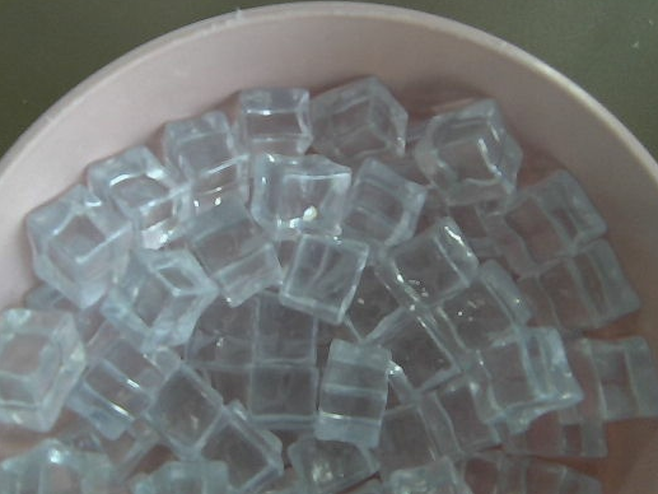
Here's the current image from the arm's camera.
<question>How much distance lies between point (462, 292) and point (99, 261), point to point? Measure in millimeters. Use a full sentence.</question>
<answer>The actual distance between point (462, 292) and point (99, 261) is close to 107 mm.</answer>
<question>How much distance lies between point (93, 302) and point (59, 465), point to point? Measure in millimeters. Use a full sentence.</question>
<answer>The actual distance between point (93, 302) and point (59, 465) is close to 44 mm.</answer>
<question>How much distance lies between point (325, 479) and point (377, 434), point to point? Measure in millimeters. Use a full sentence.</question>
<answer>The actual distance between point (325, 479) and point (377, 434) is close to 22 mm.</answer>
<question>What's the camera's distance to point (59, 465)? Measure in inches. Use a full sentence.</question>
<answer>Relative to the camera, point (59, 465) sits at a depth of 6.2 in.</answer>
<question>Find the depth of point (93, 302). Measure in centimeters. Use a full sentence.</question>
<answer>The range from the camera to point (93, 302) is 16.7 cm.</answer>
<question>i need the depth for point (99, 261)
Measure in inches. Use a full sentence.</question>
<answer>The camera is separated from point (99, 261) by 6.4 in.</answer>
